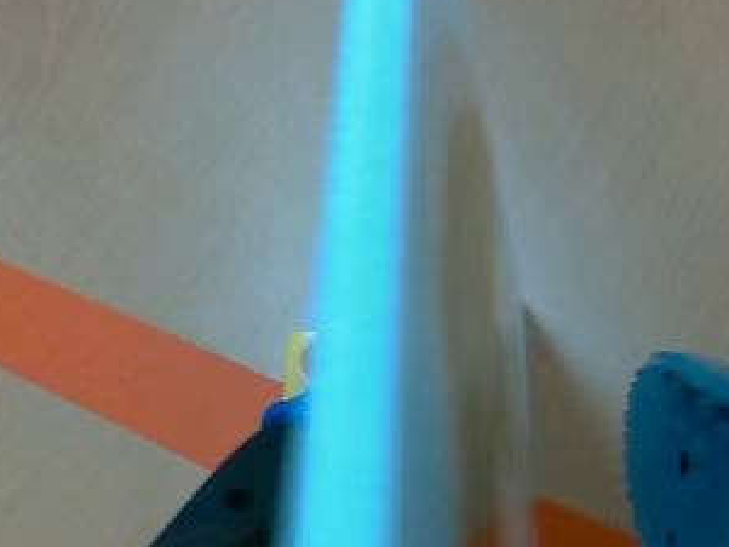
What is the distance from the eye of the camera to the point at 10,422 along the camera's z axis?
0.189m

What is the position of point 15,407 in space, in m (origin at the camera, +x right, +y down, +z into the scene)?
(-0.067, 0.026, 0.190)

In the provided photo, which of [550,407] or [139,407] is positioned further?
[139,407]

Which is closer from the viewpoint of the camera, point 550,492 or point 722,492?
point 722,492

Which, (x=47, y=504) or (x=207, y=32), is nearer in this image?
(x=47, y=504)

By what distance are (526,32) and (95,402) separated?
11.4 centimetres

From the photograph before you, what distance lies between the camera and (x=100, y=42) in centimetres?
23.4

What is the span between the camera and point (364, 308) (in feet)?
0.247

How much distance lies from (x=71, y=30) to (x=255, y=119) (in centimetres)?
6.1

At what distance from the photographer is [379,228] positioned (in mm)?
79

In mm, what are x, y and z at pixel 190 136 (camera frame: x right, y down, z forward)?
(-37, -29, 212)

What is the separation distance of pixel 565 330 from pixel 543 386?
1.1 centimetres

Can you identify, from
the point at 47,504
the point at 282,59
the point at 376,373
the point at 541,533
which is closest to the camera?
the point at 376,373

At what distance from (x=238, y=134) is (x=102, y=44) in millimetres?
49

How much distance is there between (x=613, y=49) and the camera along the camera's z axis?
192 millimetres

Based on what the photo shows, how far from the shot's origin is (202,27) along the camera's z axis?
0.745 ft

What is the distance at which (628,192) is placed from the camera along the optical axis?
0.175m

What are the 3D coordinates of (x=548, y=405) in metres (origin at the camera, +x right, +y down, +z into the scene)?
(0.031, 0.023, 0.159)

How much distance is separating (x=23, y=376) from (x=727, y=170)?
141 mm

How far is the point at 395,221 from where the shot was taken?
7.9cm

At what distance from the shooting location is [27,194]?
21.7cm

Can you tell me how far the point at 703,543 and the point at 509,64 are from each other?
11.1 cm

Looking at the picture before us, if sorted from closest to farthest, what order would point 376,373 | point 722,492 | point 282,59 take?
point 376,373, point 722,492, point 282,59
